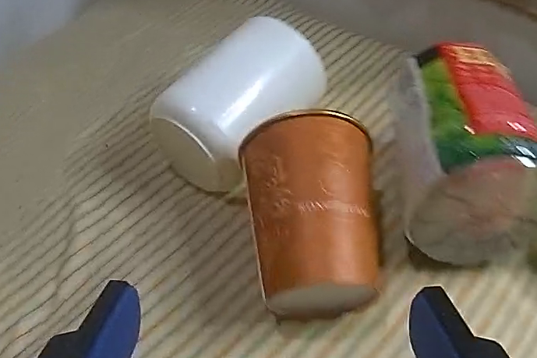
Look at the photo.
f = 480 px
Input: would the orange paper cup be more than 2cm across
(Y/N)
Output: Y
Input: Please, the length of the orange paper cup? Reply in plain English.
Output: My estimate is 10.1cm.
